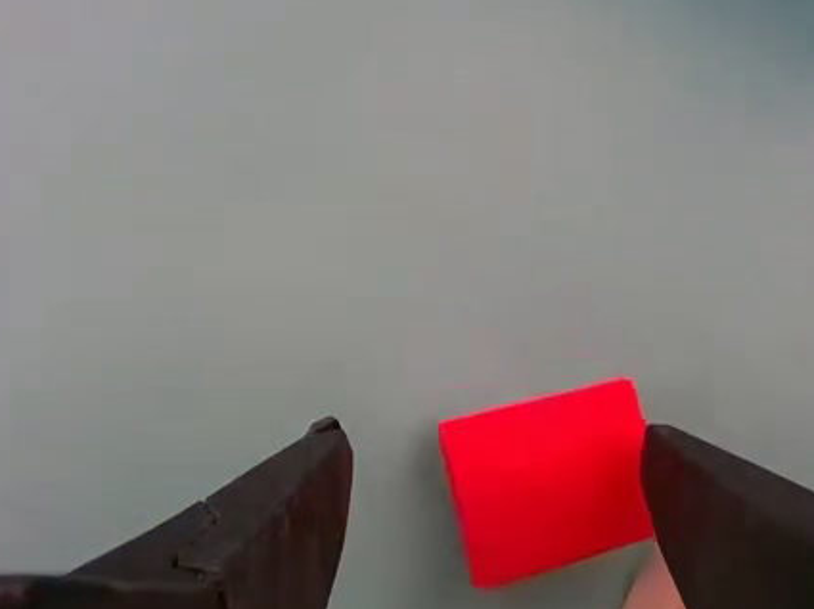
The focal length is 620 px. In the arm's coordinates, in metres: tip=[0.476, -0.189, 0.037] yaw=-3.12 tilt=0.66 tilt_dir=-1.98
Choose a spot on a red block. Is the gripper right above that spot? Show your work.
Red block: at (546, 479)
Going straight down, the gripper lands at: (501, 448)
Error right in the image: about 0.008 m
Error up in the image: about -0.005 m
Image right, in the arm's axes = (cos(yaw), sin(yaw)) = (cos(-3.12), sin(-3.12)) = (-1.000, -0.022)
Image up, in the arm's axes = (-sin(yaw), cos(yaw)) = (0.022, -1.000)
Move = error right * image right + error up * image up = 0.008 * (-1.000, -0.022) + (-0.005) * (0.022, -1.000) = (-0.008, 0.005) m
Goal = tip + move = (0.476, -0.189) + (-0.008, 0.005) = (0.468, -0.184) m
Distance to move = sqrt((-0.008)^2 + 0.005^2) = 0.009 m
Lined up (within 0.02 m)? 0.009 < 0.02, so yes
